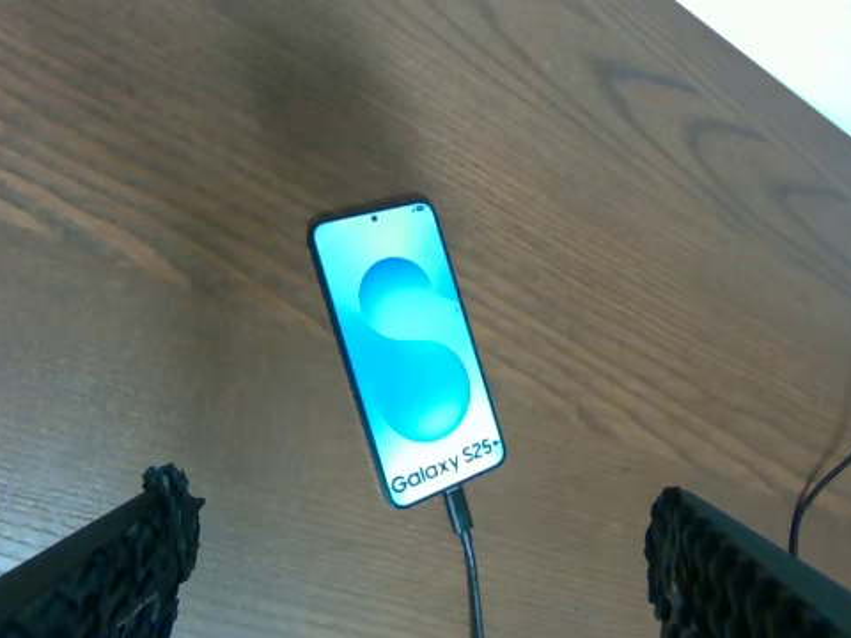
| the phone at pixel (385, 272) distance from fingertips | 0.22m |
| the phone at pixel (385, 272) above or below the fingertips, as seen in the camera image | above |
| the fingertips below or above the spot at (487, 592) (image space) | above |
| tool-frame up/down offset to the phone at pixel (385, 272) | down 0.04m |
